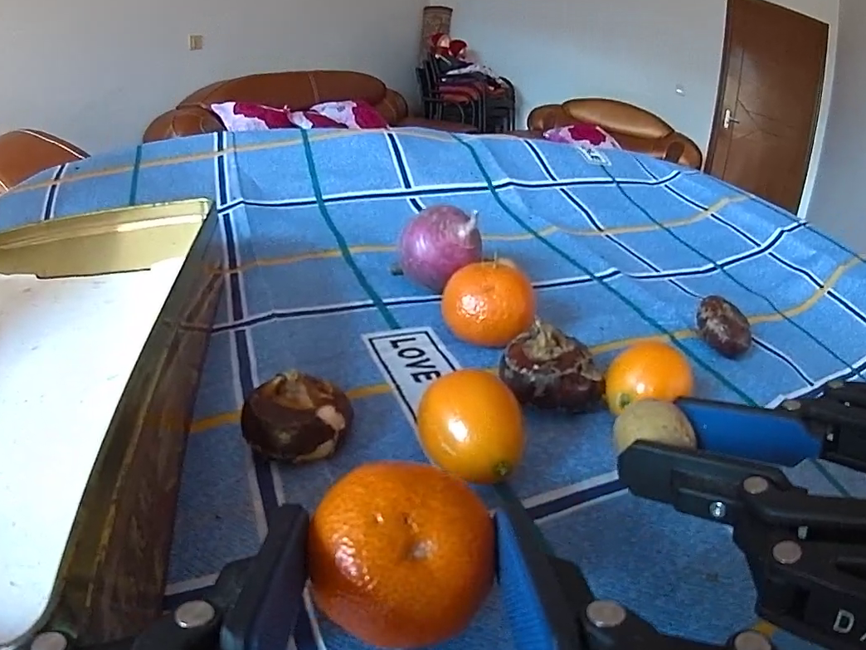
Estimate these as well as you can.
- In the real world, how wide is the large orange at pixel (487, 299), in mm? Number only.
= 45
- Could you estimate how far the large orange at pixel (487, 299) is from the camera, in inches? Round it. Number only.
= 9
